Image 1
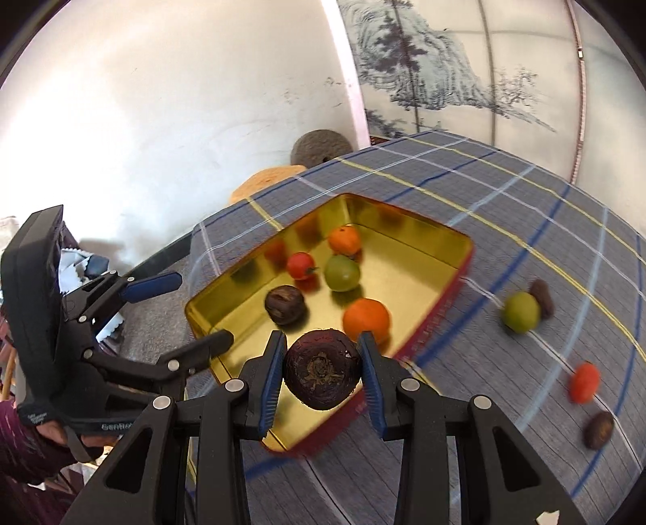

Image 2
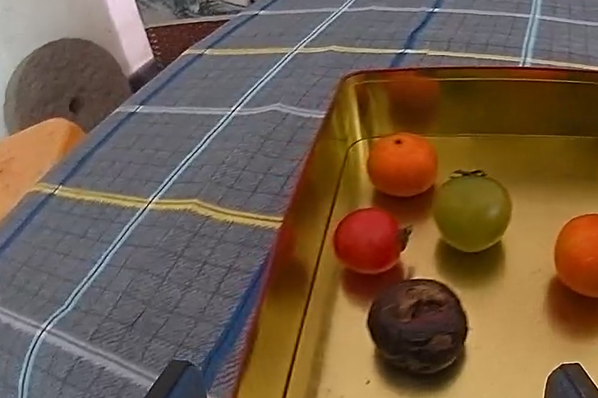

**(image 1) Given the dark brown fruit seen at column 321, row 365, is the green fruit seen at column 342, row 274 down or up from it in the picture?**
up

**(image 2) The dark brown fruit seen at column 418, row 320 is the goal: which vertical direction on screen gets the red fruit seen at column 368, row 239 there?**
down

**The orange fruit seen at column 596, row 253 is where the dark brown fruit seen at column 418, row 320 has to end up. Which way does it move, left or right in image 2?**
right

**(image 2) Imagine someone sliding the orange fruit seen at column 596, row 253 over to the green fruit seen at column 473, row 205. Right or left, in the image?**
left

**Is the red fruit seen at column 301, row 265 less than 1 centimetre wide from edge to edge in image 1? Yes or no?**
no

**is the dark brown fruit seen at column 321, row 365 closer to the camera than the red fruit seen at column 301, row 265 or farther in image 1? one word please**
closer

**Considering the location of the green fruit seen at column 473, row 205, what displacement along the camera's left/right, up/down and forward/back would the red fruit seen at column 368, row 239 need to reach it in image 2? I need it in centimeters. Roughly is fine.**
right 5, up 1, forward 0

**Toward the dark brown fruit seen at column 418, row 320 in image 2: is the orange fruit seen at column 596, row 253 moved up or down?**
down

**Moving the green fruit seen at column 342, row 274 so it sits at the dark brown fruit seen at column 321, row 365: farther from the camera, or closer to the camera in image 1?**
closer

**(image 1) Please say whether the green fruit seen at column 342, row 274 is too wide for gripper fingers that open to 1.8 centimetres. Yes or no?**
yes

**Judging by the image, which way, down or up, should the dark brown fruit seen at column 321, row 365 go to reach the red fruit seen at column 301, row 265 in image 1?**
up

